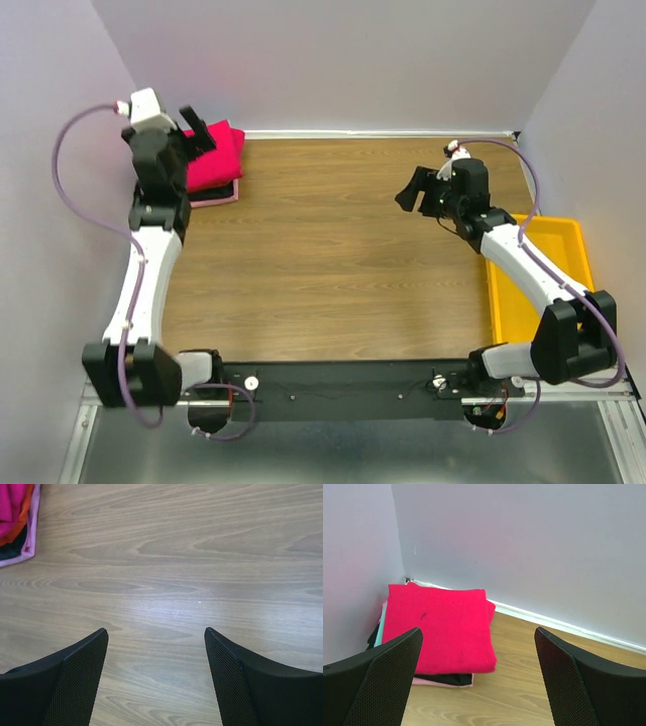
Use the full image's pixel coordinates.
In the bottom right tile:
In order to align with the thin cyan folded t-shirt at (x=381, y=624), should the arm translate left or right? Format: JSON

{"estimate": "left"}

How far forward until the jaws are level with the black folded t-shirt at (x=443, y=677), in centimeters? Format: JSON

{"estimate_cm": 7.5}

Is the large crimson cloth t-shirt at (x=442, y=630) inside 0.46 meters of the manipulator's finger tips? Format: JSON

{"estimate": true}

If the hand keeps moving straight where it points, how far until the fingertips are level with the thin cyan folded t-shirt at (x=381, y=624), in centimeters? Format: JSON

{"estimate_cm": 16.1}

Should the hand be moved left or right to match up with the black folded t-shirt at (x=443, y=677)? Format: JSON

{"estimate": "left"}

